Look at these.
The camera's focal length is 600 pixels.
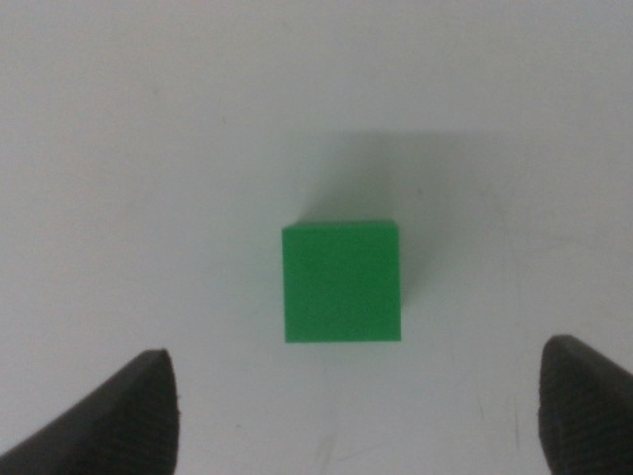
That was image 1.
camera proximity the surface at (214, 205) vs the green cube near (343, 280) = the green cube near (343, 280)
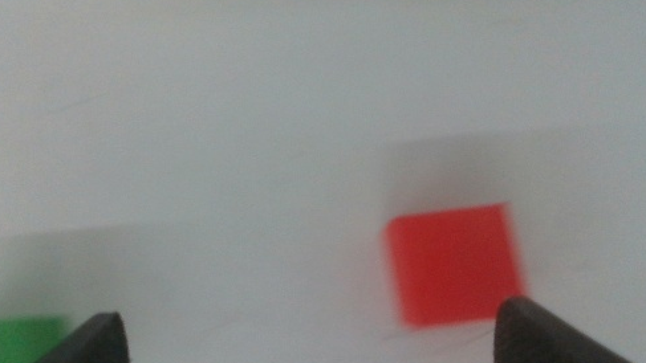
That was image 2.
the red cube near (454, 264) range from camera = 9.8 inches
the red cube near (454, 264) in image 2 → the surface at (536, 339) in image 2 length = 5.9 inches
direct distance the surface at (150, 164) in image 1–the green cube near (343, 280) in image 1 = 4.8 inches
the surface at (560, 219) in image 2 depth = 12.1 inches
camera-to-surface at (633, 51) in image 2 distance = 12.9 inches
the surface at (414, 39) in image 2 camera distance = 13.0 inches
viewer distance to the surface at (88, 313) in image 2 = 11.7 inches
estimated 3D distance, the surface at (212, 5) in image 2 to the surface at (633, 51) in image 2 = 9.0 inches
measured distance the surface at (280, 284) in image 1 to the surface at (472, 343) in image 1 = 3.9 inches
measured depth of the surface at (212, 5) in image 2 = 13.2 inches
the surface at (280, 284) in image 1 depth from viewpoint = 11.7 inches
